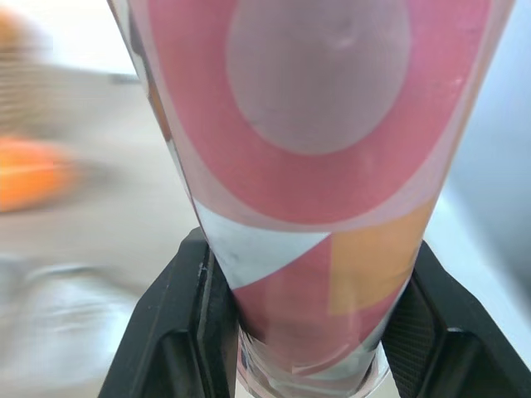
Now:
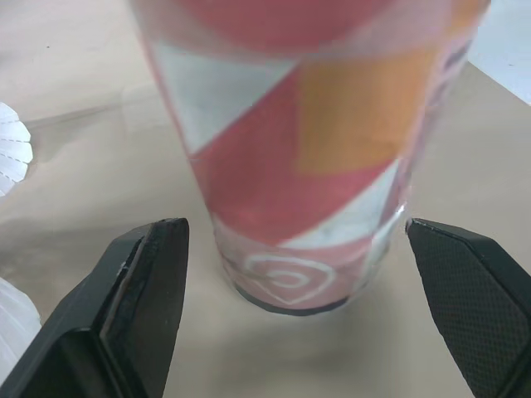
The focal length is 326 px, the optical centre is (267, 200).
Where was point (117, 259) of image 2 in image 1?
on the gripper
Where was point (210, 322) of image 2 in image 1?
out of view
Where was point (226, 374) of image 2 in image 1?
out of view
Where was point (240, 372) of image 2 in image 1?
out of view
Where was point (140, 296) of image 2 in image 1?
on the gripper
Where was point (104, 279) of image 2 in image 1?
on the gripper
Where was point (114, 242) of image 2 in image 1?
on the gripper
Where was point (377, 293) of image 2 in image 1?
out of view
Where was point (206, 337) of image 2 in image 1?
out of view
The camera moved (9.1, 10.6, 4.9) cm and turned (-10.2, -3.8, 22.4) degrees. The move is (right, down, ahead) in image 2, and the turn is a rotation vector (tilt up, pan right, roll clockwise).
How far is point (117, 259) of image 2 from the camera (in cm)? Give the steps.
Same point in image 1: it moves with the camera, so can't triangulate
Depth by eye ≈ 6.6 cm
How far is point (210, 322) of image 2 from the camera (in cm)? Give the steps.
Same point in image 1: out of view, so can't triangulate
Depth by eye ≈ 9.9 cm
